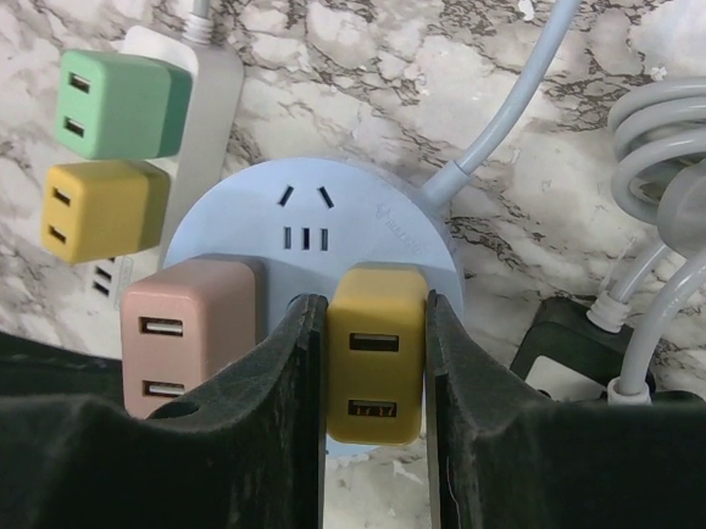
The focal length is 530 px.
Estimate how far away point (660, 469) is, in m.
0.031
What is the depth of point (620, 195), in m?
0.181
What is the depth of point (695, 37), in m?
0.185
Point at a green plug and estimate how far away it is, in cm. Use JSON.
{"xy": [120, 102], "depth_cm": 21.0}
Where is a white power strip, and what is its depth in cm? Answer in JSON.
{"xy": [205, 102], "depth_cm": 25.0}
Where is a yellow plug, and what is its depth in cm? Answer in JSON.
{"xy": [374, 352], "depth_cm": 13.1}
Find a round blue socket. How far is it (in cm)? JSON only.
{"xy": [303, 206], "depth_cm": 17.5}
